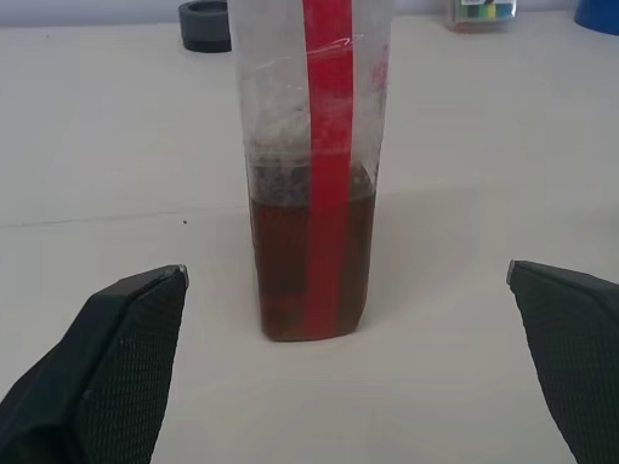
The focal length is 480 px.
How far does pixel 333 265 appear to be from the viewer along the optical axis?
0.550 feet

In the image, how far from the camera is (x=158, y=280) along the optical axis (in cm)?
8.7

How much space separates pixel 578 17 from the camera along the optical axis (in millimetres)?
556

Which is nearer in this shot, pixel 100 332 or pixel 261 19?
pixel 100 332

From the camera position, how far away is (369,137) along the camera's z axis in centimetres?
14.9

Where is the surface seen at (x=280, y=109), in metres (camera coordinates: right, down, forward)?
(-0.008, -0.036, 0.141)

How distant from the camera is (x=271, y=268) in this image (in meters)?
0.167

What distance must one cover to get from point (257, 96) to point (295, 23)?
23 mm

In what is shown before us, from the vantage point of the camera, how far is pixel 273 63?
0.135m

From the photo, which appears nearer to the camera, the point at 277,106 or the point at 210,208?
the point at 277,106

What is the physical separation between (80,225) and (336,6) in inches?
6.86

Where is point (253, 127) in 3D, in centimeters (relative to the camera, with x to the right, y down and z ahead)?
(-1.7, -3.2, 14.6)

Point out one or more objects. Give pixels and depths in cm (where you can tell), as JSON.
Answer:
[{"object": "red label strip", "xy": [325, 79], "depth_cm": 13.7}, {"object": "table", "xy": [71, 125]}, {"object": "bottle", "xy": [310, 138], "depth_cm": 14.5}, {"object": "drink", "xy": [282, 267], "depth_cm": 16.6}, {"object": "dark roll", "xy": [204, 28], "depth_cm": 43.6}]

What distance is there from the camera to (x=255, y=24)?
0.130 metres

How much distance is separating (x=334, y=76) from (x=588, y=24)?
1.799 ft

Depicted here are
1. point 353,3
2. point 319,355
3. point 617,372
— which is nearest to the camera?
point 617,372

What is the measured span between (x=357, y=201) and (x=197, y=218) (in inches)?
4.47

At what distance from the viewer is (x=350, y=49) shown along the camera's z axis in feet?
0.439
